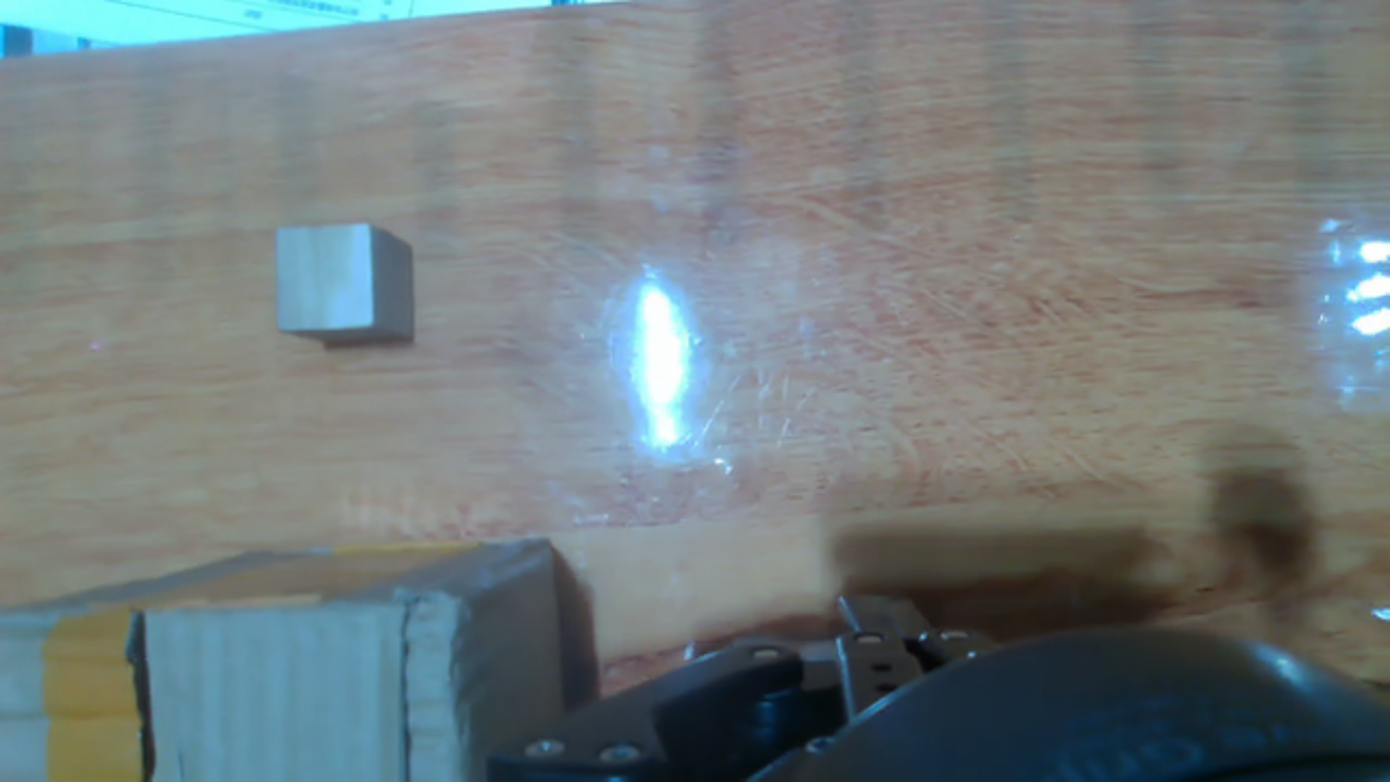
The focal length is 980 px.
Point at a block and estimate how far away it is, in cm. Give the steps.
Location: (344, 263)
Opposite edges: (279, 287), (411, 281)
Size in pixels = √((411 - 279)² + (287 - 281)²) = 132 px
Physical size ≈ 3.8 cm
Distance = focal length · physical size / size in pixels = 980 · 3.8 / 132 = 28.2 cm
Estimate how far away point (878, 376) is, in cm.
30.3
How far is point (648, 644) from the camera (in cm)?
30.2
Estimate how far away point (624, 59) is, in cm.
31.2
